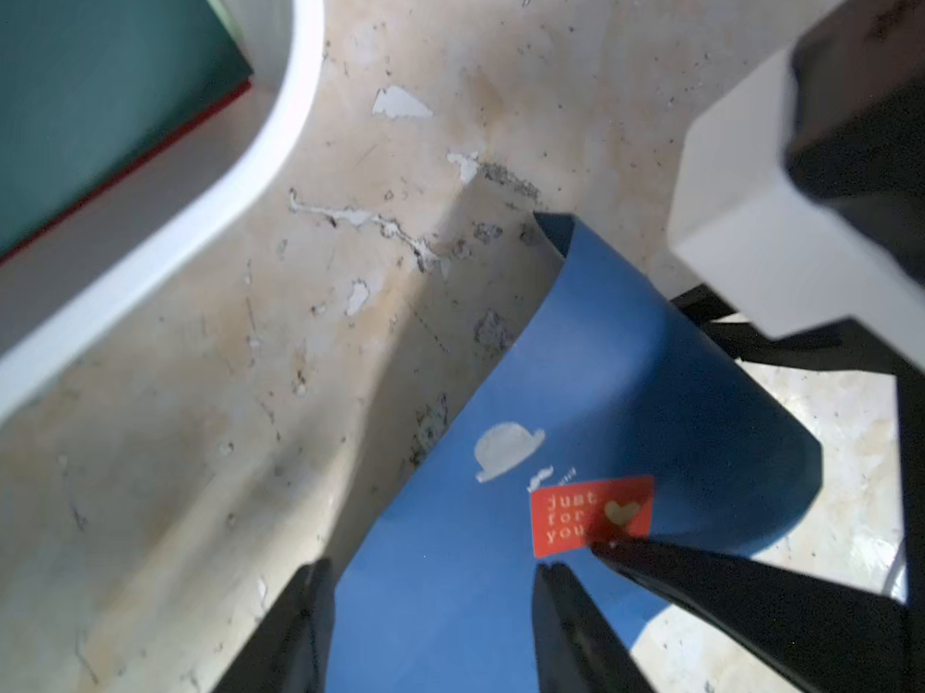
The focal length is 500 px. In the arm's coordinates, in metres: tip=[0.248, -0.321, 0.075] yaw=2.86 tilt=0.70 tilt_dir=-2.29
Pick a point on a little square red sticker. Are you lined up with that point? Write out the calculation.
Little square red sticker: pixel (605, 509)
Going straight down, the gripper lands at: (384, 520)
Gap right in the picture ≈ 0.064 m
Gap up in the picture ≈ 0.001 m
Picture right, in the arm's axes = (cos(yaw), sin(yaw)) = (cos(2.86), sin(2.86)) = (-0.961, 0.278)
Picture up, in the arm's axes = (-sin(yaw), cos(yaw)) = (-0.278, -0.961)
Move = gap right × picture right + gap up × picture up = 0.064 × (-0.961, 0.278) + 0.001 × (-0.278, -0.961) = (-0.062, 0.017) m
Target = tip + move = (0.248, -0.321) + (-0.062, 0.017) = (0.186, -0.304) m
Distance to move = √((-0.062)² + 0.017²) = 0.064 m
Lined up (within 0.02 m)? 0.064 ≥ 0.02, so no
